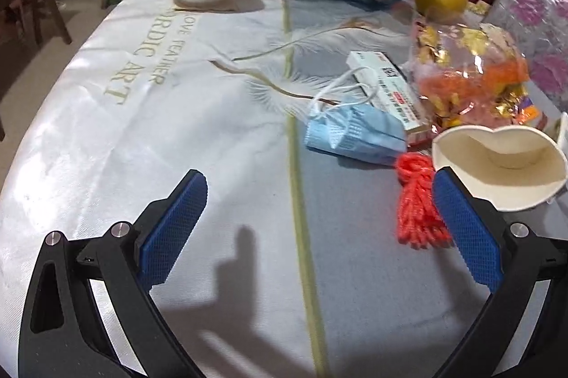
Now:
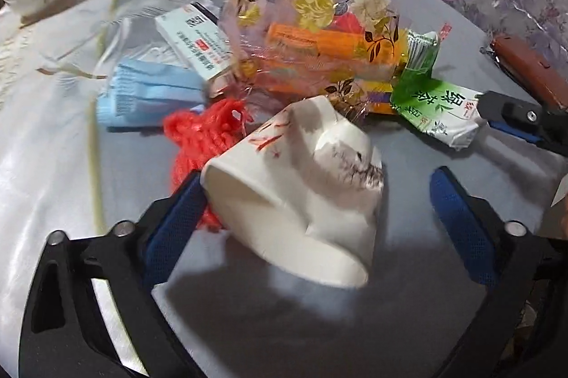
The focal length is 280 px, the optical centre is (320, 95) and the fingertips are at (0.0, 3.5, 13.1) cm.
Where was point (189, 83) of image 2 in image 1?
[399, 134]
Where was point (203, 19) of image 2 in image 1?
[396, 73]
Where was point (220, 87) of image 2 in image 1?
[415, 140]
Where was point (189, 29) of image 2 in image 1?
[386, 79]
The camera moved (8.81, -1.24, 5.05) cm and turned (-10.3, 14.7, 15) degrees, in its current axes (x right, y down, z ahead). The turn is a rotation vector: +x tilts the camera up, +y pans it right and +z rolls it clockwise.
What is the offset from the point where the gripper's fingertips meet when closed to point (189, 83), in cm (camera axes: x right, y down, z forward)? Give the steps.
Same point in image 1: (399, 134)
Lens distortion: too large to triangulate
Estimated depth ≈ 16.4 cm
Right of the camera ≈ -8.3 cm
Down from the camera ≈ -0.8 cm
From the fingertips = (right, down, depth) − fingertips = (-8.3, -0.8, 16.4) − (0.0, 3.5, 13.1) = (-8.3, -4.3, 3.3) cm
Between the fingers? no
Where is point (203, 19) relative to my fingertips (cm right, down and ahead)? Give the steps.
Same point in image 1: (396, 73)
Lens distortion: too large to triangulate
Estimated depth ≈ 21.7 cm
Right of the camera ≈ -10.0 cm
Down from the camera ≈ -6.5 cm
From the fingertips = (right, down, depth) − fingertips = (-10.0, -6.5, 21.7) − (0.0, 3.5, 13.1) = (-10.0, -10.0, 8.6) cm
Between the fingers? no
